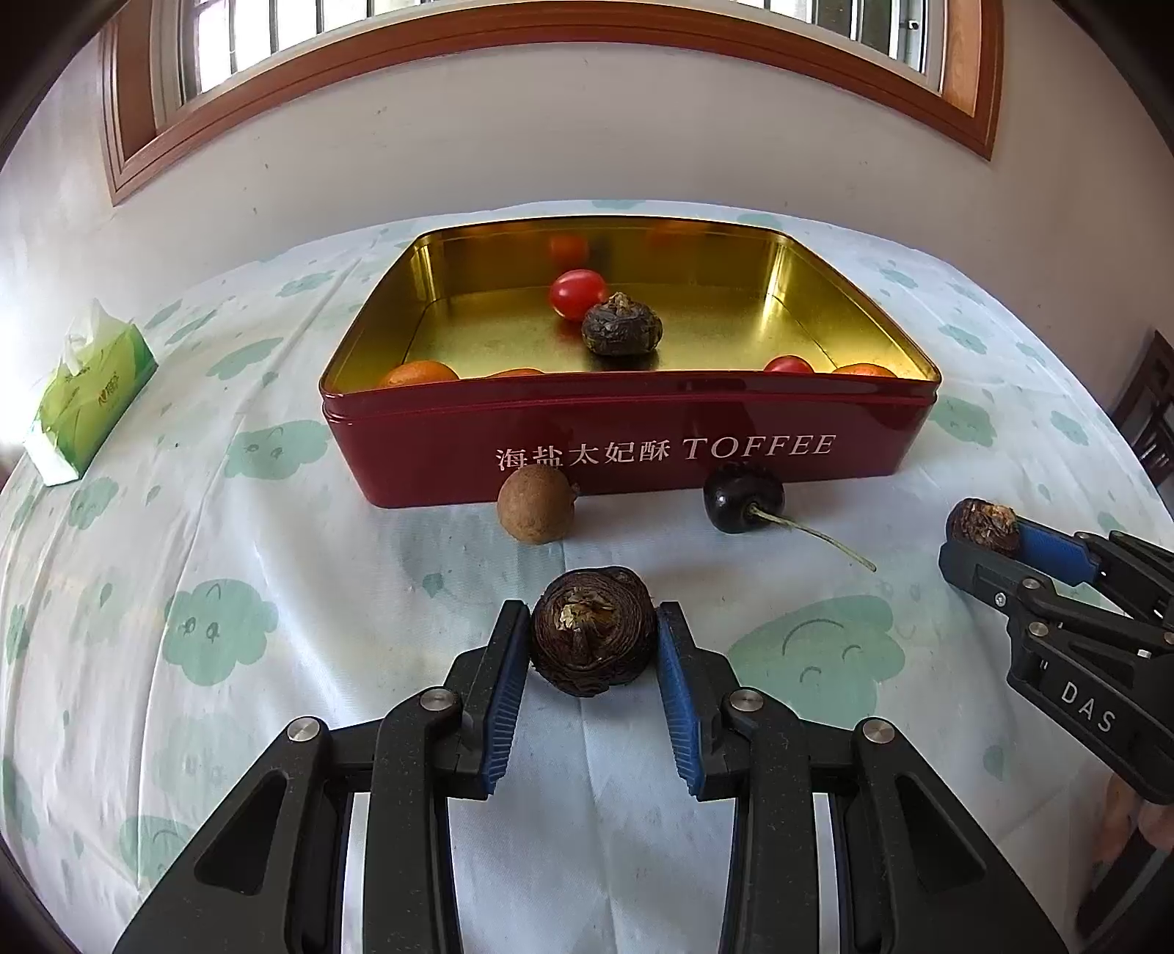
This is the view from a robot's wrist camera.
Operator: Which direction, right or left, would the tan round fruit at (536,501) need to go to end up on the other side of the dark cherry at (739,485) as seen by the camera?
Robot: right
Operator: Would the red tomato at (577,289) need a longer hook than the tan round fruit at (536,501) to pull it in to the camera?
Robot: yes
Operator: Sorting items by how far they are from the camera, closest first, does the dark cherry at (739,485) come after the red tomato at (577,289)?
Robot: no
Operator: Rejecting the object shown lower in the frame, which of the dark cherry at (739,485) or the red tomato at (577,289) would be chosen?
Robot: the red tomato
Operator: If this image were rotated a full 360 degrees, on which side of the tan round fruit at (536,501) would the dark cherry at (739,485) be, left or right?
Robot: right
